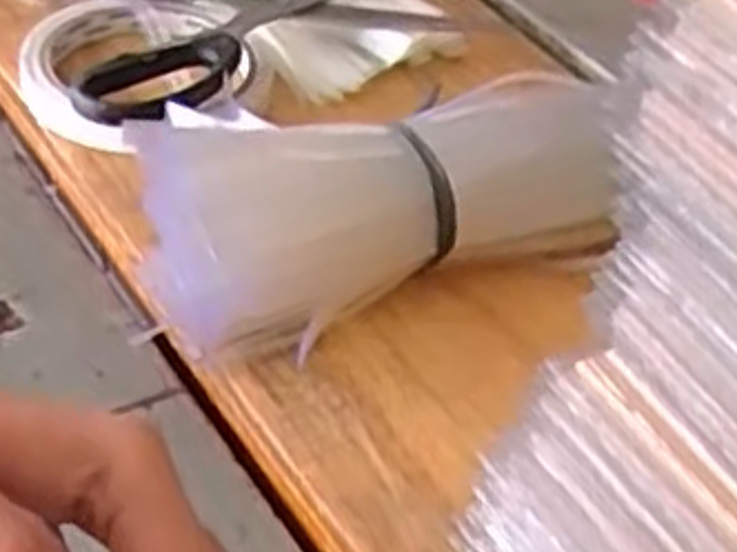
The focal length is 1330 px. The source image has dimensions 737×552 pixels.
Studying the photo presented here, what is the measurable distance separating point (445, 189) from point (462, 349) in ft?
0.170

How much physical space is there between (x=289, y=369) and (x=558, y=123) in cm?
12.5

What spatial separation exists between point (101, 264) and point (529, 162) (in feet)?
0.503

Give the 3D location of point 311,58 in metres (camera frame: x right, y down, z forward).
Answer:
(-0.023, -0.089, 0.539)

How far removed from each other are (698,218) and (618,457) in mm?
72

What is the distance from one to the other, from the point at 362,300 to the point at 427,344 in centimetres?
2.7

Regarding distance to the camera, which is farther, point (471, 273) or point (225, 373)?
point (471, 273)

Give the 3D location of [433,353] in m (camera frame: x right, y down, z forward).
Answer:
(0.021, 0.025, 0.428)

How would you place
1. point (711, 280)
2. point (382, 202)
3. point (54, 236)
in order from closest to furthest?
point (711, 280)
point (382, 202)
point (54, 236)

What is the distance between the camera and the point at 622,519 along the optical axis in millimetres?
305

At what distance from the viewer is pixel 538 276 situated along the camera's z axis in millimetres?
451

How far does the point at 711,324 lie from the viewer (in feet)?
0.901

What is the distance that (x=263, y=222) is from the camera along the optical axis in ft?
1.309

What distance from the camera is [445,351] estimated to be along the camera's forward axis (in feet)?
1.408

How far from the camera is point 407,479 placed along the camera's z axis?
38.6 cm

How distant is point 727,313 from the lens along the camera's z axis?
0.267m

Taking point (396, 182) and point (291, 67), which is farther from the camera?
point (291, 67)

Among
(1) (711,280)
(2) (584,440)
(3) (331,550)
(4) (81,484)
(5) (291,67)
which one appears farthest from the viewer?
(5) (291,67)

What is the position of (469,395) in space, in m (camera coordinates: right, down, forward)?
(0.031, 0.037, 0.417)

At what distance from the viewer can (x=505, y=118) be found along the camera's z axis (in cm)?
45.2

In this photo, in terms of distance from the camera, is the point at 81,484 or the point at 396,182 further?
the point at 396,182

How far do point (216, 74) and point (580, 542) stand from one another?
249 millimetres

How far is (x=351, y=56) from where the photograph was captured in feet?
1.777
